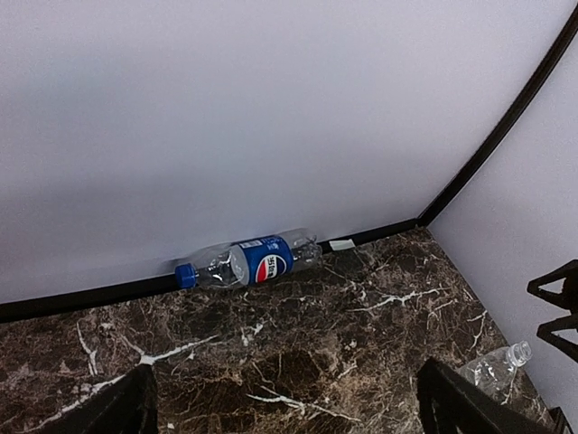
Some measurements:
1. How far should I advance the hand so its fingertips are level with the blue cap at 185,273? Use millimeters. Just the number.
259
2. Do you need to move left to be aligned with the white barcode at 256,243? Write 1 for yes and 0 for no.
1
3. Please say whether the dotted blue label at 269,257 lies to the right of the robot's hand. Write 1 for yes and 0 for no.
0
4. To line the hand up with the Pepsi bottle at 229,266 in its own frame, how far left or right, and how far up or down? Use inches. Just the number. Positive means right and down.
(-2.9, 5.4)
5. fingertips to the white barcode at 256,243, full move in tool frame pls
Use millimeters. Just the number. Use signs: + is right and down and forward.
(-41, 129, 334)
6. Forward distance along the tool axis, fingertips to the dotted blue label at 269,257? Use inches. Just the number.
12.6
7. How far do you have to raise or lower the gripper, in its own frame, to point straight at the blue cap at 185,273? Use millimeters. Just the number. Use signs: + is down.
134
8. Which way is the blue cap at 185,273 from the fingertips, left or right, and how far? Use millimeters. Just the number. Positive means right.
-128
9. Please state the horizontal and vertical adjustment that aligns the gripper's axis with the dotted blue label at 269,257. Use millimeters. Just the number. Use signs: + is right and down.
(-21, 144)
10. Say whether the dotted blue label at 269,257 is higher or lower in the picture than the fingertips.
higher
